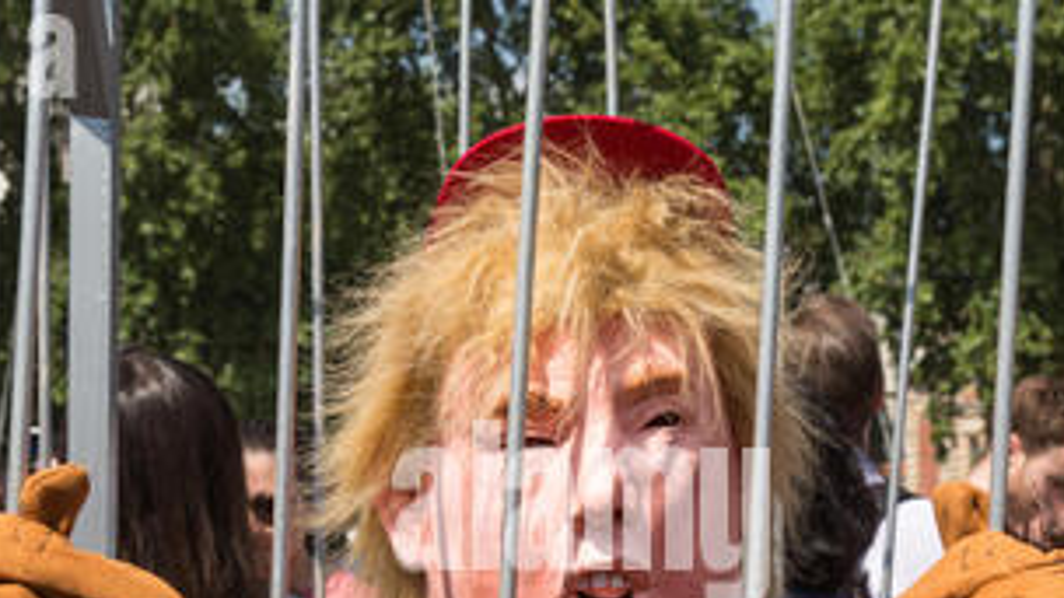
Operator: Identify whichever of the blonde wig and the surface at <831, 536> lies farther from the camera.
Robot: Probably the surface at <831, 536>.
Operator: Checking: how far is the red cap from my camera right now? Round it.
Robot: Roughly 6 feet from the viewpoint.
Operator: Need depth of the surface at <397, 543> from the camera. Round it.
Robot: About 6 feet from the camera.
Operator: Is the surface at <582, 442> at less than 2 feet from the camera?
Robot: no
